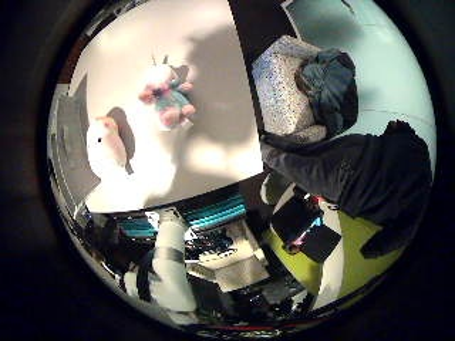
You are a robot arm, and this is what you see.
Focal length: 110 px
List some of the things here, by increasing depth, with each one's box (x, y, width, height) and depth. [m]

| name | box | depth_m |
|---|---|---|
| white plush toy | [139, 63, 57, 68] | 0.162 |
| speckled white box | [252, 36, 74, 106] | 0.750 |

